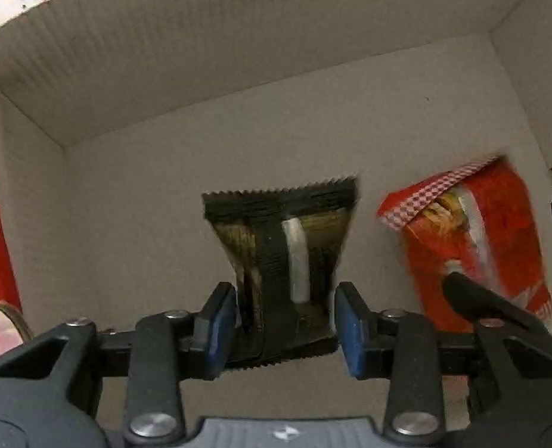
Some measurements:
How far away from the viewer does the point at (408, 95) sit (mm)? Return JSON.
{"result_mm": 243}
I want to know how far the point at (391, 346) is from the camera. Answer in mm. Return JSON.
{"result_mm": 100}
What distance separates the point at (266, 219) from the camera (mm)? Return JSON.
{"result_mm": 134}
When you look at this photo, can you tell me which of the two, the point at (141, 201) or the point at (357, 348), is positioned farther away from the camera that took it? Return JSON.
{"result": "point at (141, 201)"}
